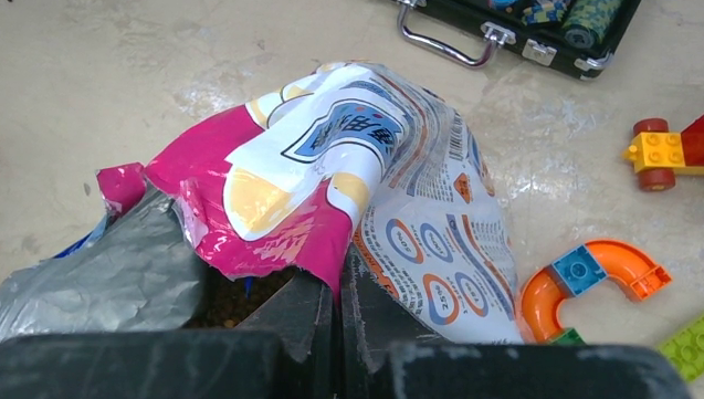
**How far off is the surface at (416,6) from whoever took this picture?**
roughly 0.484 m

**What's the depth of the surface at (2,32) in this frame?**
roughly 0.557 m

**depth from camera for the surface at (569,118)**
roughly 0.463 m

**What margin of depth does the surface at (578,80) have over the surface at (664,273)?**
roughly 0.075 m

**Measure how far the surface at (63,138) and the surface at (626,79) are from each other.**
roughly 0.584 m

**distance from camera to the surface at (63,138)?**
roughly 0.509 m

**Checking: how far is the surface at (664,273) from the surface at (2,32)?**
roughly 0.743 m

